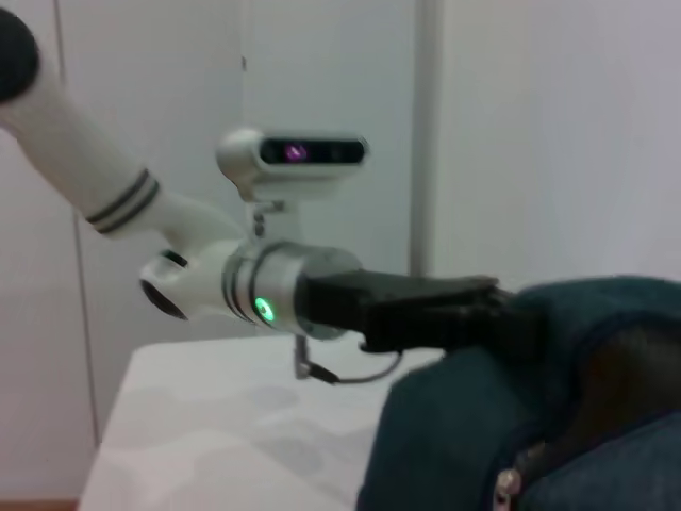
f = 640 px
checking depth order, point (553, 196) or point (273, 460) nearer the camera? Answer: point (273, 460)
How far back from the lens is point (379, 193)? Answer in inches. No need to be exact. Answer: 46 inches
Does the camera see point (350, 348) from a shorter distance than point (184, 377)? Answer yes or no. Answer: no
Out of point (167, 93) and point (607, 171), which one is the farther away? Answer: point (167, 93)
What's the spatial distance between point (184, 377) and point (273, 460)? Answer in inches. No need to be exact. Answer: 7 inches
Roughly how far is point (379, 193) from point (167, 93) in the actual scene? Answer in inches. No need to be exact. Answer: 16 inches
